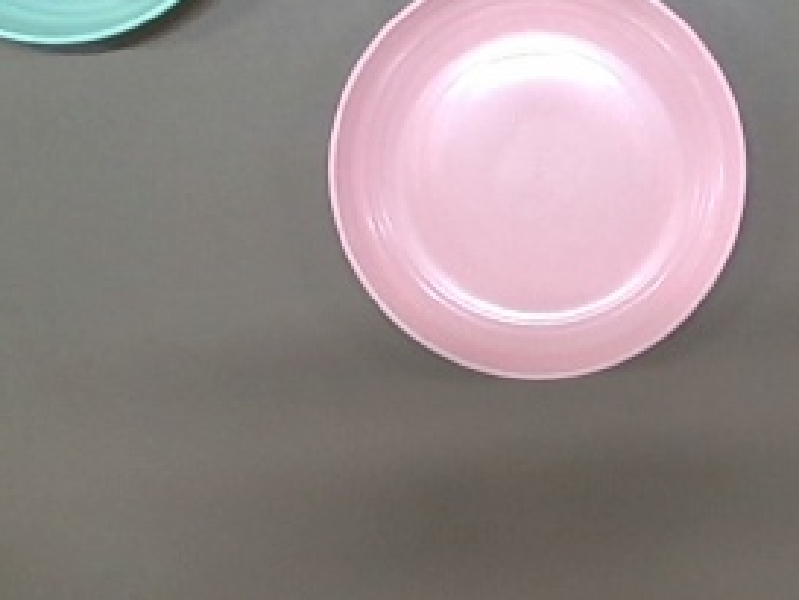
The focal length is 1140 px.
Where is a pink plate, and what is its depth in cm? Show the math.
Location: (537, 133)
Endpoints: (332, 169), (744, 169)
Size in pixels = 744 - 332 = 412 px
Physical size ≈ 19.6 cm
Distance from the camera = focal length × physical size / size in pixels = 1140 × 19.6 / 412 = 54.2 cm
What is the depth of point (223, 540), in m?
0.593
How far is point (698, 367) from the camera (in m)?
0.574
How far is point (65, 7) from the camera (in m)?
0.542
